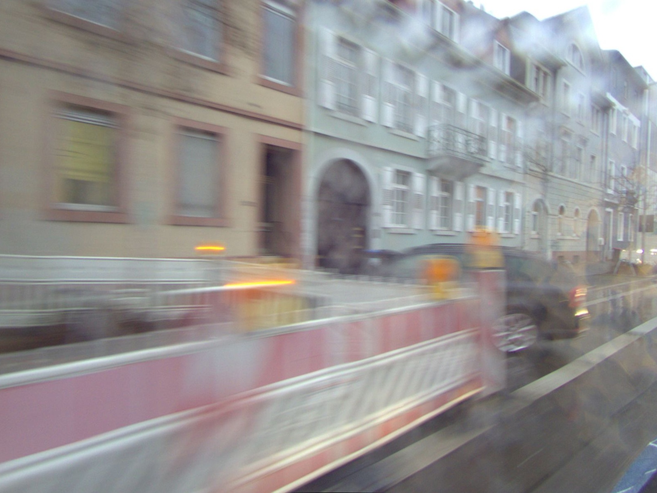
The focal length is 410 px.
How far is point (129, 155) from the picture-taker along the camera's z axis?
850 cm

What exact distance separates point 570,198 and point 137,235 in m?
25.0

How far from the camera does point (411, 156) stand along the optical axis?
1459 cm

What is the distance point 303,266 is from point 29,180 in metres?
6.47

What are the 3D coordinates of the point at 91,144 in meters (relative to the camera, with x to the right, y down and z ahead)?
(-7.41, -3.08, 12.86)

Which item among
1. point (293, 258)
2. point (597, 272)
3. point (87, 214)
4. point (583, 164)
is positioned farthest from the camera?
point (583, 164)

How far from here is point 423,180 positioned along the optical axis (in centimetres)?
1496

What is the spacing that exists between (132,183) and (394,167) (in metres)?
8.60

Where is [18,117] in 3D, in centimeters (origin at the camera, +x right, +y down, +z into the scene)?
(-551, -221, 731)

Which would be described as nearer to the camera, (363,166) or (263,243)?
(263,243)

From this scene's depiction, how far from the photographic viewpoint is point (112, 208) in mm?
8487

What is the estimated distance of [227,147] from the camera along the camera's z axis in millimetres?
9900

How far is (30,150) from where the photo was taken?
742cm

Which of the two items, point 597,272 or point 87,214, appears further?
point 597,272

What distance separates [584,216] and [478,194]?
13239 millimetres

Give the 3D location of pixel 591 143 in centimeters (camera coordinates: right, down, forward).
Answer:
(1749, -657, 2679)

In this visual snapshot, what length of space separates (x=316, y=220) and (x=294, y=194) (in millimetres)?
1093

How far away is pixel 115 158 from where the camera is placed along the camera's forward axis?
8539mm

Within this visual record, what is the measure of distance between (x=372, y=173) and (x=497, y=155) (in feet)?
27.7

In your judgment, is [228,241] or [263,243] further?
[263,243]

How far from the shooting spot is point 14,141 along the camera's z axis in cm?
726

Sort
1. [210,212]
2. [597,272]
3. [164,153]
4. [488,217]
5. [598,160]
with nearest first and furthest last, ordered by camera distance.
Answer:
[164,153] < [210,212] < [488,217] < [597,272] < [598,160]

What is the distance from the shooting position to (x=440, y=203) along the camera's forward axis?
16236 mm
